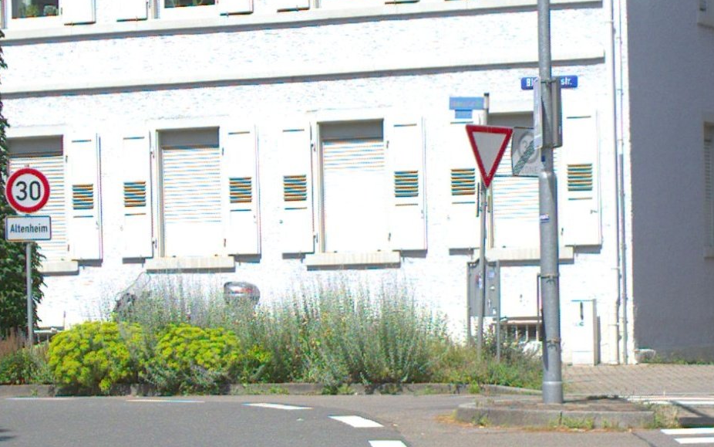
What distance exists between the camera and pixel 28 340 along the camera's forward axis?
3314 cm

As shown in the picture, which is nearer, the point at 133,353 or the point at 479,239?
the point at 133,353

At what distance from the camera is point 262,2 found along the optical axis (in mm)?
38792

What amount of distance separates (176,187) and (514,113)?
17.4 ft

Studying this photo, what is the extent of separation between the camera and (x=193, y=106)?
129 feet

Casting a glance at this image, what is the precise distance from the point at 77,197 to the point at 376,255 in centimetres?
610

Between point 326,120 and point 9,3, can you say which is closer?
point 9,3

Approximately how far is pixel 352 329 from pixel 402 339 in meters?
0.97

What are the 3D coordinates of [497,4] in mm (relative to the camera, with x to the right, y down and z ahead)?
(1982, -3073, 37612)

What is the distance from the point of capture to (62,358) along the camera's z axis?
32.6 m

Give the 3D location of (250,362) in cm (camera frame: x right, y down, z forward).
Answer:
(-126, 163, 3126)

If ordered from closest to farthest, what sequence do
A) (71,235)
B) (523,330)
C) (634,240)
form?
(523,330) → (71,235) → (634,240)

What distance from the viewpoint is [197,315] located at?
3225 centimetres

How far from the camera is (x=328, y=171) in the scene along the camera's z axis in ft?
126

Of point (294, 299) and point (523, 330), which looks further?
point (294, 299)

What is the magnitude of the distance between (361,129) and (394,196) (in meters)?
1.09

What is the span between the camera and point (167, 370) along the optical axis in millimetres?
31542

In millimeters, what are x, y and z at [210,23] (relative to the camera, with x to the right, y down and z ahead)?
(-2158, -2936, 39129)

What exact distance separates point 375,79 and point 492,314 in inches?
149

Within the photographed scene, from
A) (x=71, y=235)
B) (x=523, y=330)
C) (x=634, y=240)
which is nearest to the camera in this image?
(x=523, y=330)

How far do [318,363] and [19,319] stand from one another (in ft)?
17.9

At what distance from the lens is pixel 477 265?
124 ft

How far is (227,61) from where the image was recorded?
3907 cm
